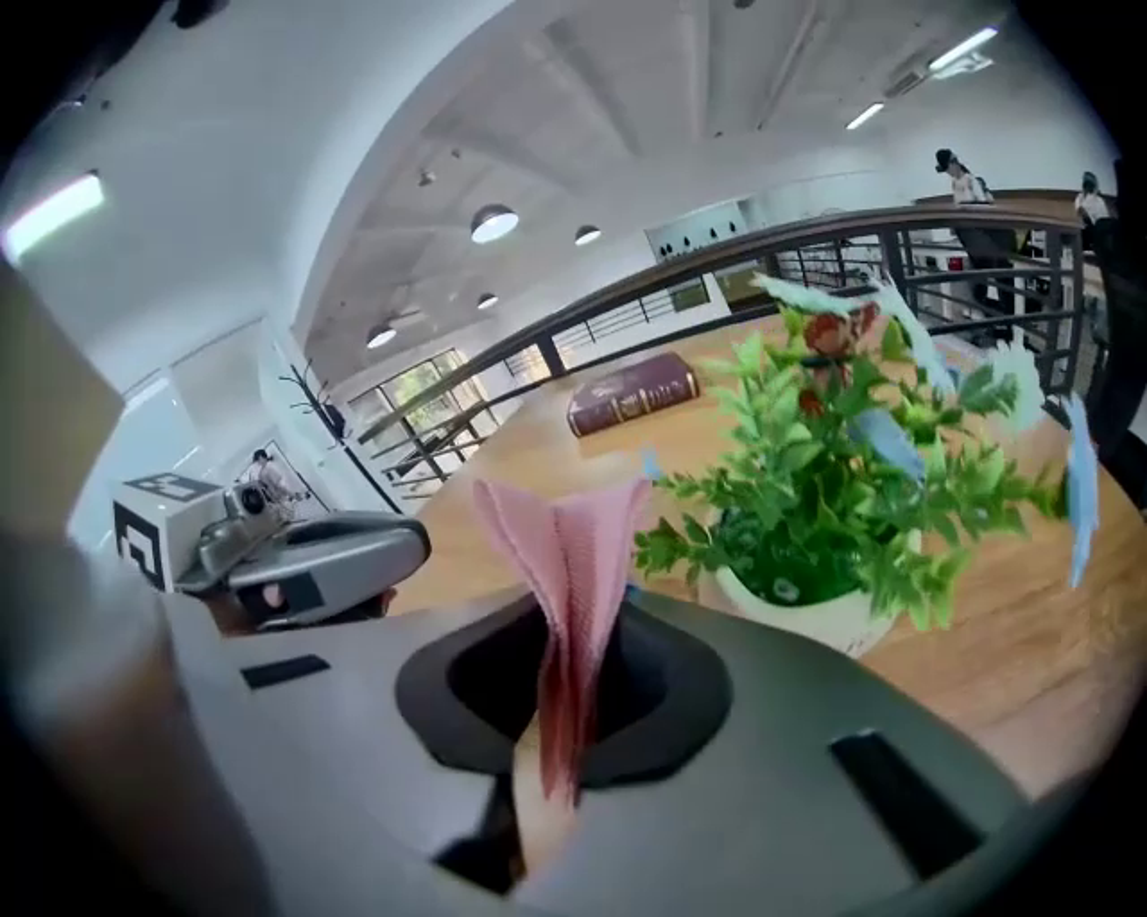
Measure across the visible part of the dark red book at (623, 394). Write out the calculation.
Physical size ≈ 21.4 cm
Opposite edges: (567, 414), (691, 371)
Size in the image = √((691 - 567)² + (414 - 371)²) = 131 px
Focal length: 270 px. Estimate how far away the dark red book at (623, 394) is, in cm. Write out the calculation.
Depth = focal length · physical size / size in the image = 270 · 21.4 / 131 = 44.1 cm
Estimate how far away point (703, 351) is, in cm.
58.0
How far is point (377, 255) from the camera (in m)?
2.822
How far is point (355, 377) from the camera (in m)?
4.227
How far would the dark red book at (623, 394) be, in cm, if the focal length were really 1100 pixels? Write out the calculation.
Depth = focal length · physical size / size in the image = 1100 · 21.4 / 131 = 179.7 cm
